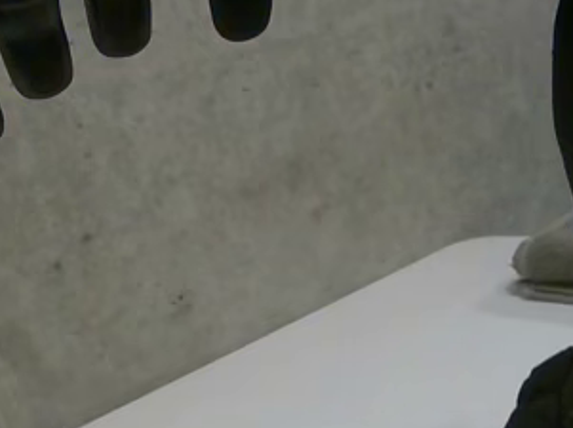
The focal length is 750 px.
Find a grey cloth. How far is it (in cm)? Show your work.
Pixel: (549, 261)
Edges: (545, 229), (554, 300)
Size in the image = √((554 - 545)² + (300 - 229)²) = 72 px
True size ≈ 6.7 cm
Depth = focal length × true size / size in the image = 750 × 6.7 / 72 = 69.8 cm
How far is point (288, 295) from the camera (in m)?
0.856
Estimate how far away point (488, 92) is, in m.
1.029
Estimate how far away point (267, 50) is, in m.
0.816
